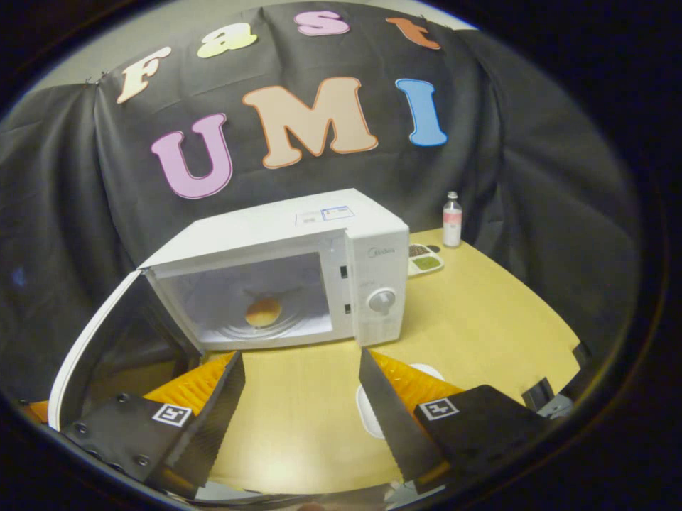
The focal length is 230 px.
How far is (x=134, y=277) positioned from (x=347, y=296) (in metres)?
0.344

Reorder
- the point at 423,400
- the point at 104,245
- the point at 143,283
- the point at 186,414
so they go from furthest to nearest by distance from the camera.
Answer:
the point at 104,245
the point at 143,283
the point at 423,400
the point at 186,414

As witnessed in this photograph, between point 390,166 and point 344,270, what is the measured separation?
20.52 inches

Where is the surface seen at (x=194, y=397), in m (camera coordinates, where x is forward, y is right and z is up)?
(0.067, -0.062, -0.075)

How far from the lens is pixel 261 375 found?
344 mm

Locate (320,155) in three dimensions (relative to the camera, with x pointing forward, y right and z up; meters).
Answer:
(0.622, -0.051, 0.344)

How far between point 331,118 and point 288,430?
0.836m

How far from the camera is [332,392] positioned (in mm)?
309

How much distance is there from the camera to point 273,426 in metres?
0.244

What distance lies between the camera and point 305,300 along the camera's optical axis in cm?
47.4

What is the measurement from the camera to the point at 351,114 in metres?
0.570

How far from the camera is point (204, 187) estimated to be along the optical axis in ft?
1.971

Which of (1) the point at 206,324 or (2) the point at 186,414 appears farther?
(1) the point at 206,324

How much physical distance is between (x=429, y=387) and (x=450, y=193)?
0.664m

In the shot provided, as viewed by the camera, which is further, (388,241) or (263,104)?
(263,104)

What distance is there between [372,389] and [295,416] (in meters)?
0.262

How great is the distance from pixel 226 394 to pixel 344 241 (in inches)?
10.01

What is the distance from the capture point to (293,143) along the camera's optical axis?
0.588m

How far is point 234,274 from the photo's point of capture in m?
0.580

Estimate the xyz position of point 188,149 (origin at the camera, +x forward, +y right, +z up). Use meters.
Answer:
(0.525, -0.460, 0.397)

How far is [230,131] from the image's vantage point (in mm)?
530

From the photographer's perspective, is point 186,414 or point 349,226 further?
point 349,226

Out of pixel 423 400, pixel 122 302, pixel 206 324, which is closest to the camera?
pixel 423 400
